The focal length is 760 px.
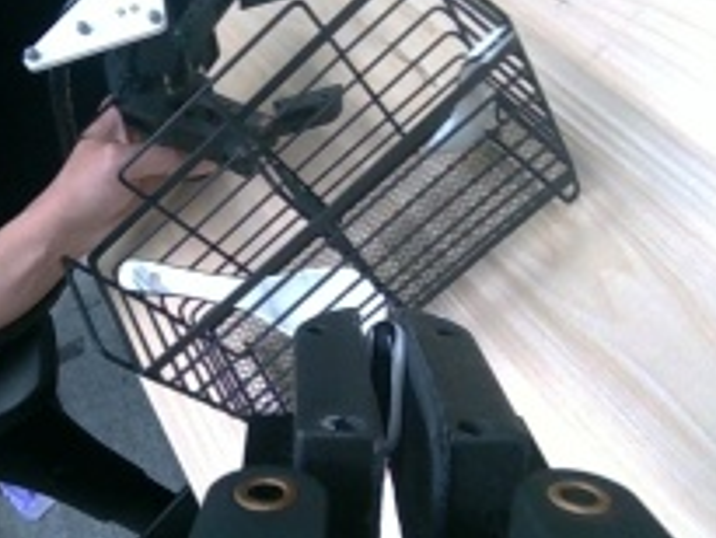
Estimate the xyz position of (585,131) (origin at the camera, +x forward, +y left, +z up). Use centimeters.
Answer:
(40.9, -11.7, 7.1)

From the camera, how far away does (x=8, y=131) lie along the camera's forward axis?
1275mm

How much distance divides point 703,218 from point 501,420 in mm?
321

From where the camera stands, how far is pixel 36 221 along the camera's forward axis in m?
0.464

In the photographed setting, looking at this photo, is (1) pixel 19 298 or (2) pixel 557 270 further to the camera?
(1) pixel 19 298

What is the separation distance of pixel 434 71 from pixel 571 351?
0.651ft

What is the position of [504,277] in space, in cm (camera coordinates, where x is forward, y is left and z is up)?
(39.7, -7.4, -0.5)

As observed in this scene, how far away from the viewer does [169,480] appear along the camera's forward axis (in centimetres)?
125.2

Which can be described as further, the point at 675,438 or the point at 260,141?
the point at 260,141

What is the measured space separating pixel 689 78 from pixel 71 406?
1.315 metres

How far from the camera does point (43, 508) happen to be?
1.346 m

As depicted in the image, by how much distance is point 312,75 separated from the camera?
1.711ft

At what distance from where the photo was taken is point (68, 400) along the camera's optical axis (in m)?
1.448

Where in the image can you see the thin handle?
(385, 396)

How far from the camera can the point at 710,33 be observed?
0.399 m

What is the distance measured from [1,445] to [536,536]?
57.8 centimetres

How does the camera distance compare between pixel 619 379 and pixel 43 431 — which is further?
pixel 43 431

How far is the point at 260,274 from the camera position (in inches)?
11.95
